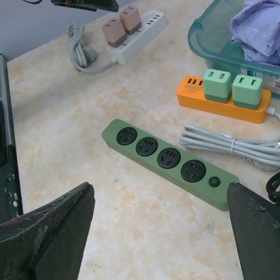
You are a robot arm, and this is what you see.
Robot, how far forward along the tool axis is the green strip near (170, 158) from your fingertips?

177 mm

Teleop check — nudging the hand 160 mm forward, would it still be short of the orange strip near (217, 104)? Answer yes or no.

yes

Quick one: lateral offset from the jaws to the orange strip near (217, 104)?

85 mm right

Tell me the sideways offset of the green strip near (170, 158) relative to the end effector.

6 mm right

